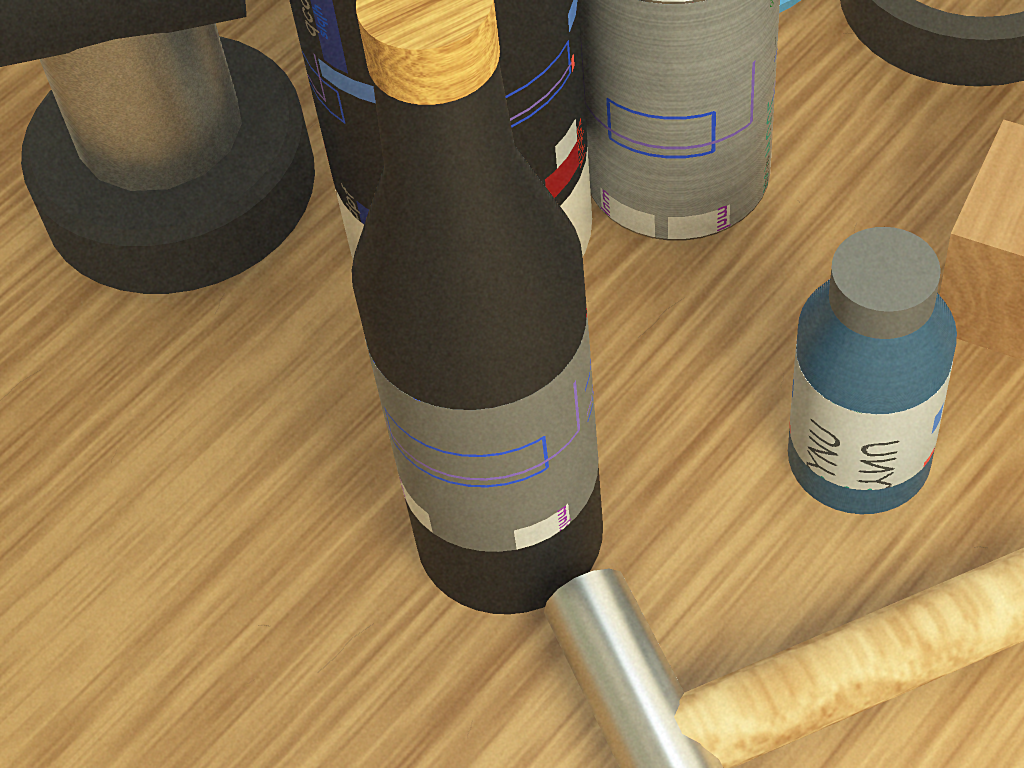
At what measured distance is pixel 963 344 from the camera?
0.617m

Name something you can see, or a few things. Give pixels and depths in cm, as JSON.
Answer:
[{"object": "bottle", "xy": [474, 318], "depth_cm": 45.3}]

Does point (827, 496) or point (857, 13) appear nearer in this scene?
point (827, 496)

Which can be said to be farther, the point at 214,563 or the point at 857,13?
the point at 857,13

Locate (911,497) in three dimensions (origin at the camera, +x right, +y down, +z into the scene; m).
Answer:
(0.127, 0.036, 0.585)

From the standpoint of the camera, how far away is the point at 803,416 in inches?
22.09

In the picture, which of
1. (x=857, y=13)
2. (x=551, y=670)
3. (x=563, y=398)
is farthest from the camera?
(x=857, y=13)

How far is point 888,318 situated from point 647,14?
123 mm

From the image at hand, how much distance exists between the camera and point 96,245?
0.635 meters

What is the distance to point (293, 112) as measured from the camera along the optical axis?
65.5cm

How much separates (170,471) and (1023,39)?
0.337 meters

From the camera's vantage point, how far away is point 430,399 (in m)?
0.479

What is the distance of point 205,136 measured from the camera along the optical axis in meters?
0.630

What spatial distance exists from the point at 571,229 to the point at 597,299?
16.7 cm

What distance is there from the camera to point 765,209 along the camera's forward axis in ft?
2.154

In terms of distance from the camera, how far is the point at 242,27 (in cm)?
72.9

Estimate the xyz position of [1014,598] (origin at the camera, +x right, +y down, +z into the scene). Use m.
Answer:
(0.146, 0.062, 0.536)

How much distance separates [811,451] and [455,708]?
134 mm
